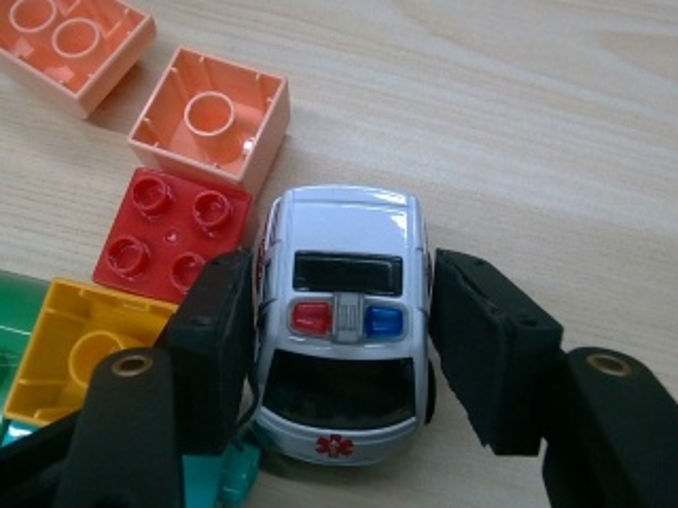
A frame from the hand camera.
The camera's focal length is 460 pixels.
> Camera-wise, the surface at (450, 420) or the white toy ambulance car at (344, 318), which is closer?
The nearer one is the white toy ambulance car at (344, 318).
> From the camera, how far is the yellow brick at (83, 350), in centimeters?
10.0cm, roughly.
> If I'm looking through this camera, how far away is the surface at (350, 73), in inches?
Close to 5.9in.
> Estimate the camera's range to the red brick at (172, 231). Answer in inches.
I'd say 4.3in.
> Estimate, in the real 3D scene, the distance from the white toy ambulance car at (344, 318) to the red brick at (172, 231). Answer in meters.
Roughly 0.059m in a straight line.
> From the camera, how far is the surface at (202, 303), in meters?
It's about 0.073m away.
